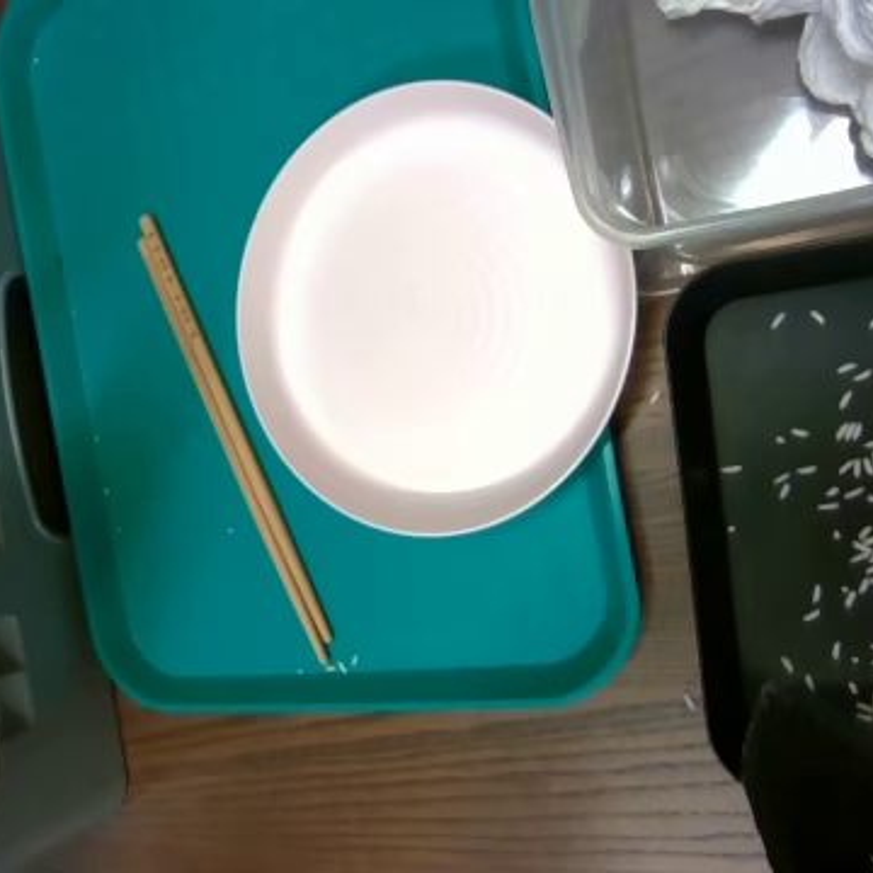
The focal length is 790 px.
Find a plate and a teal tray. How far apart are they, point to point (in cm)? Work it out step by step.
Plate: at (440, 294), depth: about 34.7 cm
Teal tray: at (166, 95), depth: about 41.0 cm
Difference across the image: about 17.9 cm
Depth difference = 41.0 - 34.7 = 6.3 cm
Distance = sqrt(difference across the image^2 + depth difference^2) = sqrt(17.9^2 + 6.3^2) = 19.0 cm
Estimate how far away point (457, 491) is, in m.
0.350
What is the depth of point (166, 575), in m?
0.436
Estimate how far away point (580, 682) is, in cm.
32.2
